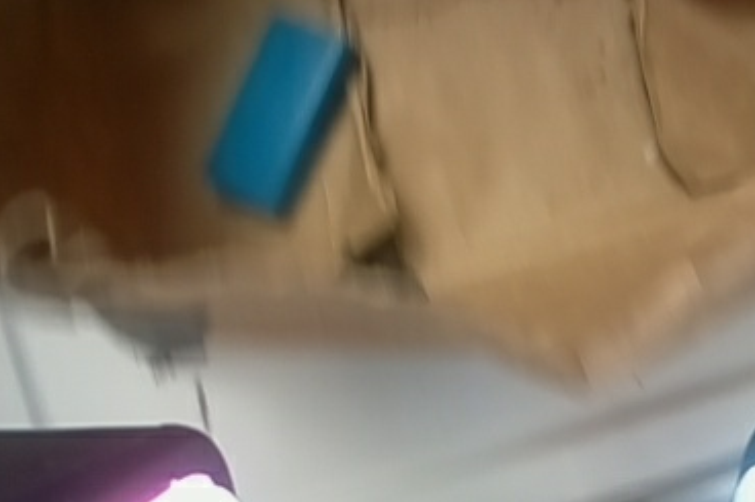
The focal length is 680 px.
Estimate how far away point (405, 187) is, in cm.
24.2
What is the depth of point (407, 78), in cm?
24.3
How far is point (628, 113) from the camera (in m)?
0.246
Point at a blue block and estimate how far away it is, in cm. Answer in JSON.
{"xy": [290, 97], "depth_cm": 22.9}
